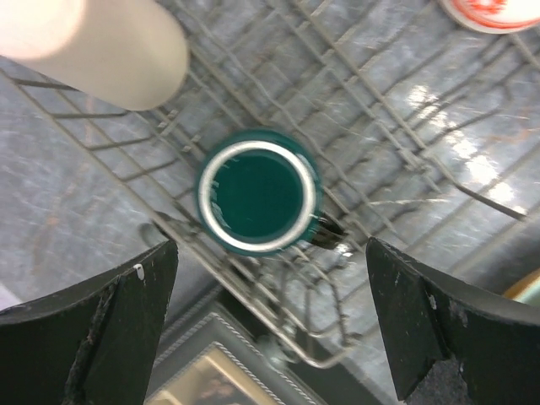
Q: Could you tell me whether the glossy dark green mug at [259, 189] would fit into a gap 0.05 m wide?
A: no
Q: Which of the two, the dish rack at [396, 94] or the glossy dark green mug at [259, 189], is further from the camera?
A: the dish rack
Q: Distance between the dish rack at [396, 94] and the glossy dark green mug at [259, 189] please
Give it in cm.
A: about 15.2 cm
